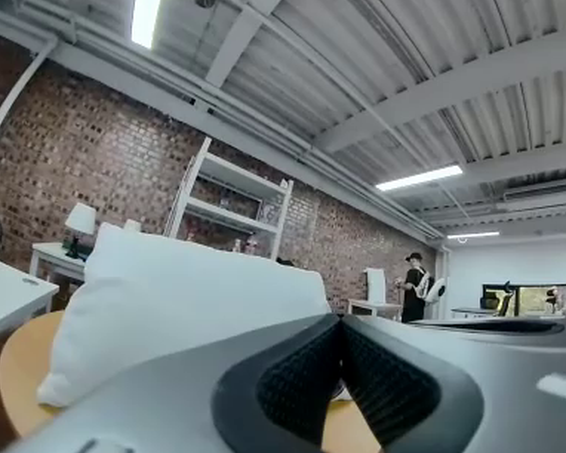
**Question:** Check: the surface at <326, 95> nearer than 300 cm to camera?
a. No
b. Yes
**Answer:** b.

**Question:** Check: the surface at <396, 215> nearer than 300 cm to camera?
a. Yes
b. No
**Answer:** b.

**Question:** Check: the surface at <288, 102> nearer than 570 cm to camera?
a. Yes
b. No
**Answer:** a.

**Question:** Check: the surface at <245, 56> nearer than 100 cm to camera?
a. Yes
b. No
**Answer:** b.

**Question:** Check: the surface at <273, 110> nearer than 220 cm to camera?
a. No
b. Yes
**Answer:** a.

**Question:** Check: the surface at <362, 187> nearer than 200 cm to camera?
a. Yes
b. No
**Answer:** b.

